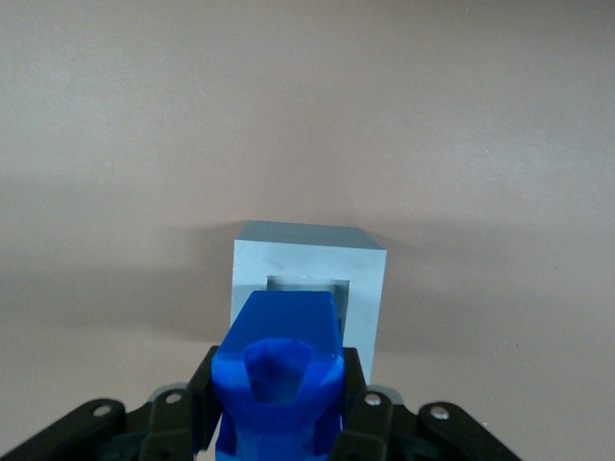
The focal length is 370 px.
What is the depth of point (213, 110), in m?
0.274
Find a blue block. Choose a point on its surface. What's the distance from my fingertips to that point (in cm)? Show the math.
Where the fingertips would meet: at (288, 358), depth ≈ 15.5 cm
Blue block: at (279, 360), depth ≈ 14.1 cm
Ahead = object depth - fingertip depth = 14.1 - 15.5 = -1.4 cm
Right of the fingertips ≈ -0.3 cm
Down from the fingertips ≈ -0.4 cm
Distance = √(ahead² + right² + down²) = √((-1.4)² + (-0.3)² + (-0.4)²) = 1.5 cm
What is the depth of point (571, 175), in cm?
30.9
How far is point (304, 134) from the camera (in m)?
0.283
